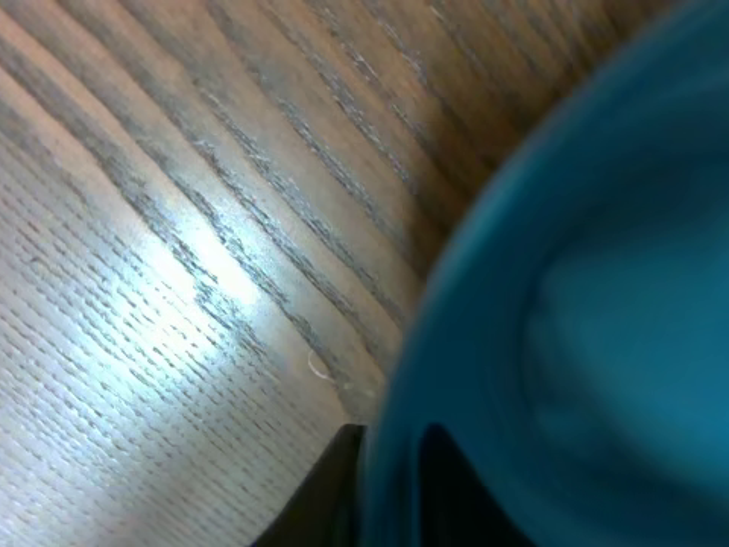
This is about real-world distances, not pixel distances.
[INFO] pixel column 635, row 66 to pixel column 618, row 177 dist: 24 millimetres
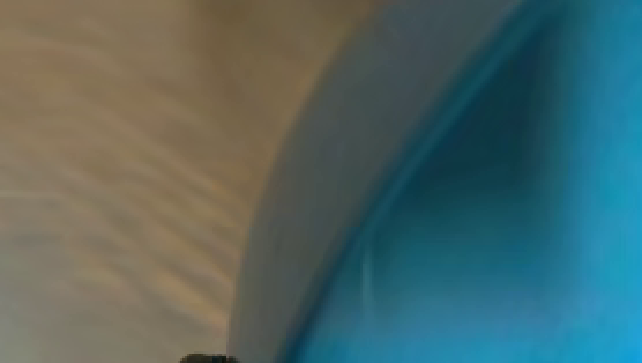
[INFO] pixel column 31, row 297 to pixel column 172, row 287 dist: 65 millimetres
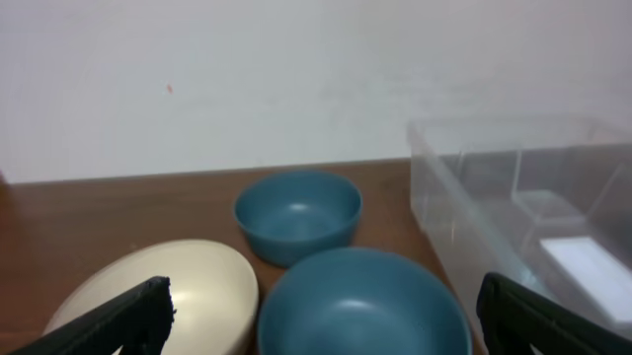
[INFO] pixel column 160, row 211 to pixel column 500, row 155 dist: 537 millimetres
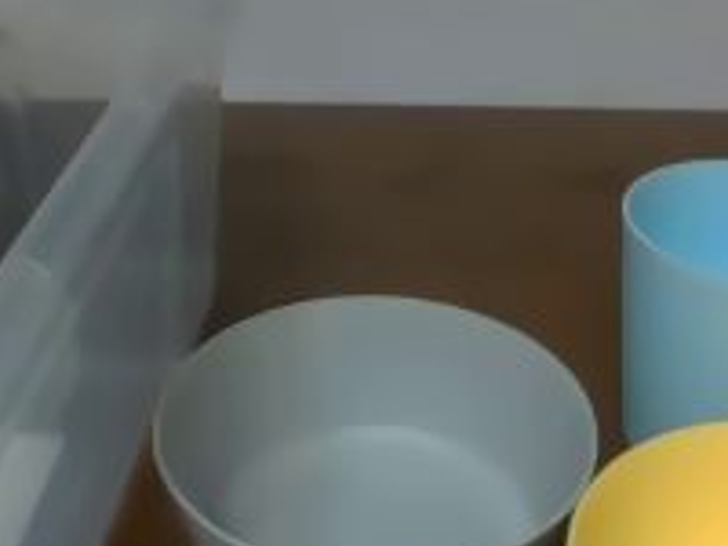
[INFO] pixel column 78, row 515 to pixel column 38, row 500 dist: 47 millimetres
